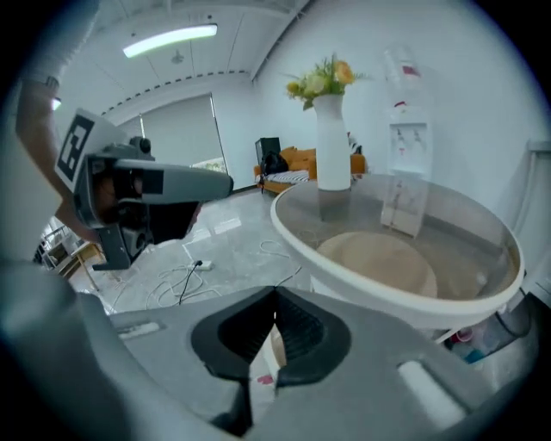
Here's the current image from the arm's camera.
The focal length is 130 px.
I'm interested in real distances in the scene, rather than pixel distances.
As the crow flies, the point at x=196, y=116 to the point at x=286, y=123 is 212 centimeters.
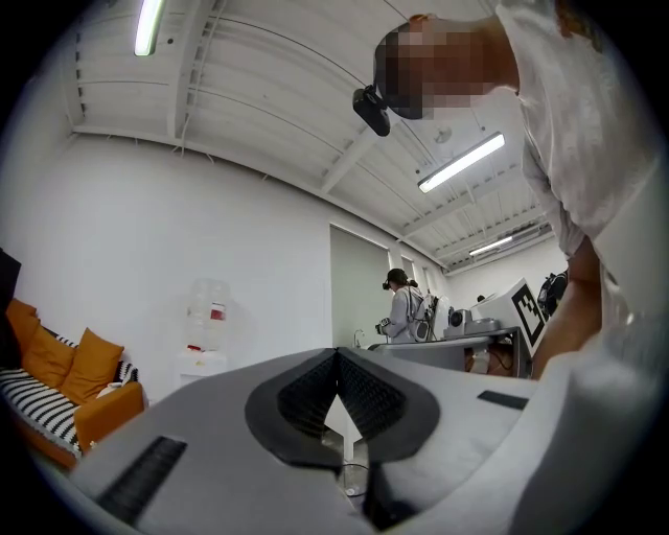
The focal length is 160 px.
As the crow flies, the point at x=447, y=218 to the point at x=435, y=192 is 88 centimeters.
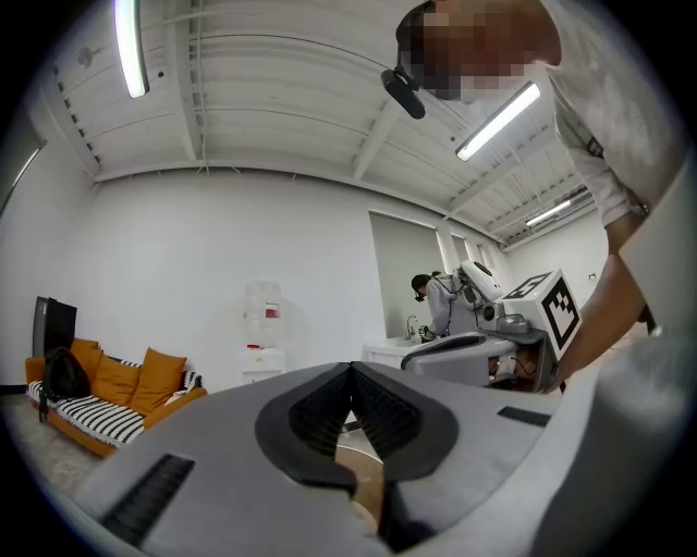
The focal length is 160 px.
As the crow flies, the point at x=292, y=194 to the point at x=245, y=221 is 63 centimeters.
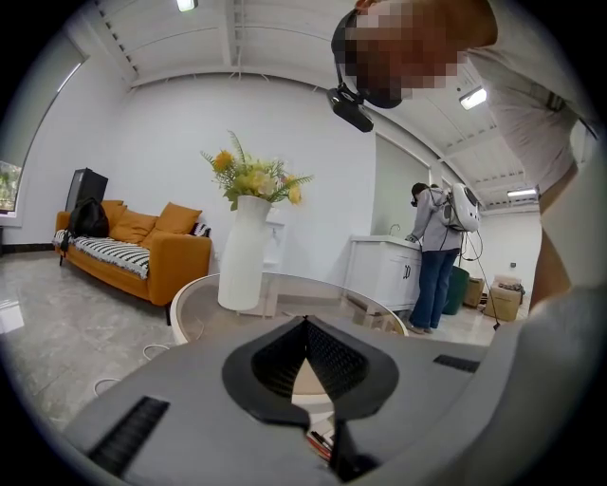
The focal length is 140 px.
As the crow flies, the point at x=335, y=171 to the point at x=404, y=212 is 124 centimeters.
